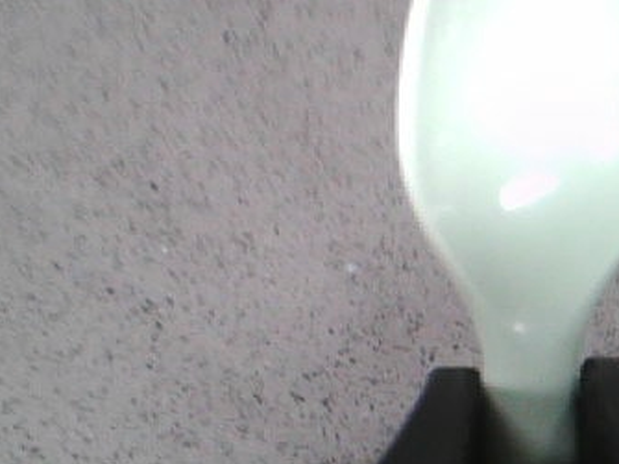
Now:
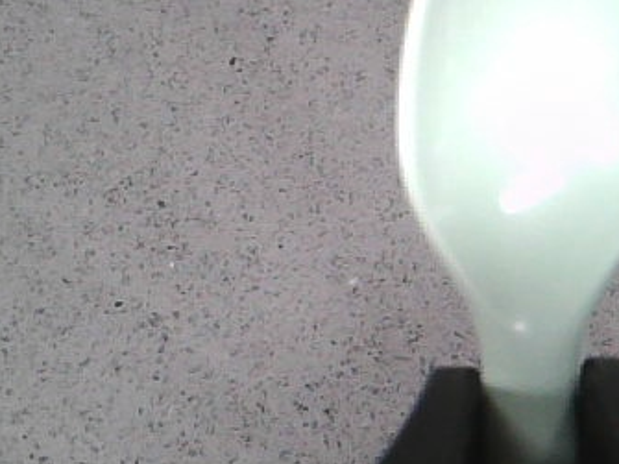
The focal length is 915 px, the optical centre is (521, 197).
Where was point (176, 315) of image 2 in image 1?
[170, 302]
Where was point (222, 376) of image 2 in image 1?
[217, 365]
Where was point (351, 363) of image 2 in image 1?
[350, 352]
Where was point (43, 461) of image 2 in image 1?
[35, 452]
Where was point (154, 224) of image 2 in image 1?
[147, 208]
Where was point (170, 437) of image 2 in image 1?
[165, 427]
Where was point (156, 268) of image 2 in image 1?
[149, 254]
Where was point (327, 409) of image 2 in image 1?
[326, 400]
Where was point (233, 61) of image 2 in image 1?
[227, 37]
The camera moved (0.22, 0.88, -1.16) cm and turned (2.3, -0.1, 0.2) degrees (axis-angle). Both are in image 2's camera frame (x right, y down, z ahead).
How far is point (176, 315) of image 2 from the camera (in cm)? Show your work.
Same point in image 1: (170, 302)
Lens distortion: small
Without the rotation = (170, 302) rotated by (-2.3, 0.1, -0.2) degrees = (170, 341)
Disparity in y = 341 - 315 = 26 px
Pixels from centre = 341 - 197 = 144 px
Depth = (focal length * move down - pixels from centre * move ahead) / disparity = (915 * 0.88 - 144 * (-1.16)) / 26 = (805.2 - (-167.04)) / 26 = 972.24 / 26 = 37.4 cm
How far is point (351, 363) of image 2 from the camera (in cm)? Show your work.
Same point in image 1: (350, 352)
Lens distortion: small
Without the rotation = (350, 352) rotated by (-2.3, 0.1, -0.2) degrees = (351, 391)
Disparity in y = 391 - 363 = 28 px
Pixels from centre = 391 - 197 = 194 px
Depth = (focal length * move down - pixels from centre * move ahead) / disparity = (915 * 0.88 - 194 * (-1.16)) / 28 = (805.2 - (-225.04)) / 28 = 1030.24 / 28 = 36.8 cm
